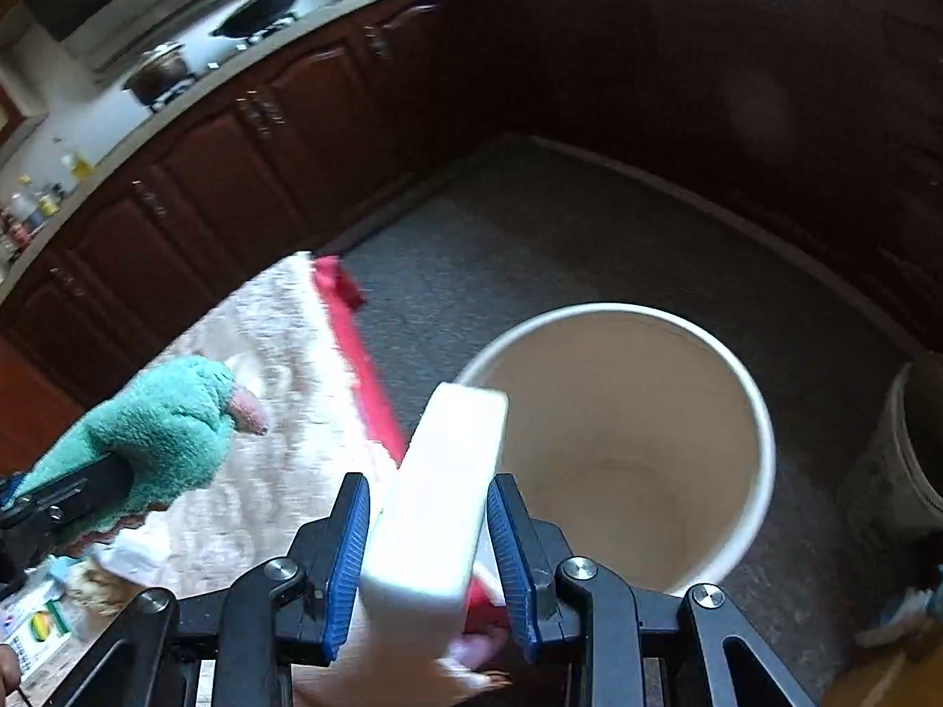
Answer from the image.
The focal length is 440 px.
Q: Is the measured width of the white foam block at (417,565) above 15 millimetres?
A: Yes.
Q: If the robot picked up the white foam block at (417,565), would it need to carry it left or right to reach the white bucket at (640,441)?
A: Right.
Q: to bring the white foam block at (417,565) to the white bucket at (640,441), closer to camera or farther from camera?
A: Farther.
